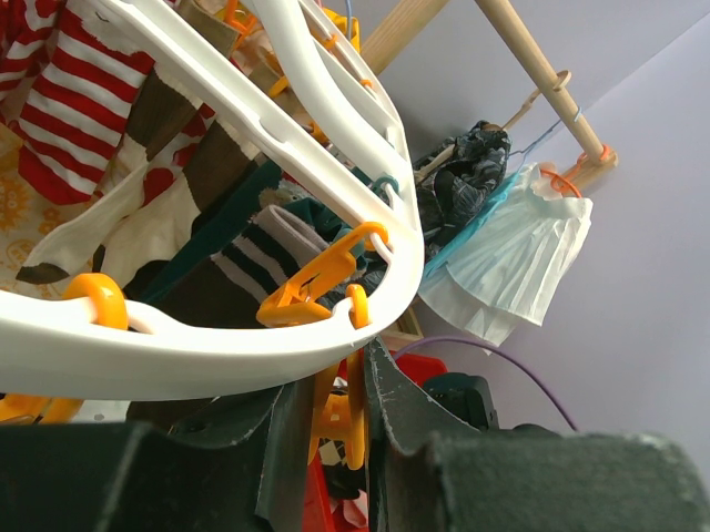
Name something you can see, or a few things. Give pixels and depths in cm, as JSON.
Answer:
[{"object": "orange clip", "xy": [333, 409], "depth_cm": 12.8}, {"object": "red-white striped sock", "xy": [67, 111], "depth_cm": 37.5}]

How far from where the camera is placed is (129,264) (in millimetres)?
451

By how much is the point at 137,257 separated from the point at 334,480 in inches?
15.05

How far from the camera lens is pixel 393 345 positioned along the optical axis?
909 mm

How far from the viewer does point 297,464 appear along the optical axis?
9.0 cm

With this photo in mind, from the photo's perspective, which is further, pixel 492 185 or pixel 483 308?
pixel 483 308

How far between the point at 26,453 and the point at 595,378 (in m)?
0.866

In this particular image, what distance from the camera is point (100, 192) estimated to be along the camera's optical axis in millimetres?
427

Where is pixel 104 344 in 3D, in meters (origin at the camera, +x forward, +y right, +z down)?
(0.070, -0.042, 0.012)

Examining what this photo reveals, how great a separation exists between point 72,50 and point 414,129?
1.877 feet

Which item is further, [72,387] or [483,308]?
[483,308]

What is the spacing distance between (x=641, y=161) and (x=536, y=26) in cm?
32.1

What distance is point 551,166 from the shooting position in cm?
87.0

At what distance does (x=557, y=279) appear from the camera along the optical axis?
0.680 m

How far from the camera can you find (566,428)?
2.548 ft

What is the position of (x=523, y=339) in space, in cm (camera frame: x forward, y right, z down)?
(86.1, 32.1, 14.0)

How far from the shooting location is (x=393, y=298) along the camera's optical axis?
0.453 feet

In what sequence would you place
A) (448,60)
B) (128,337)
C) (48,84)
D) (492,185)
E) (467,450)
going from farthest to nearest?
(448,60), (492,185), (48,84), (128,337), (467,450)
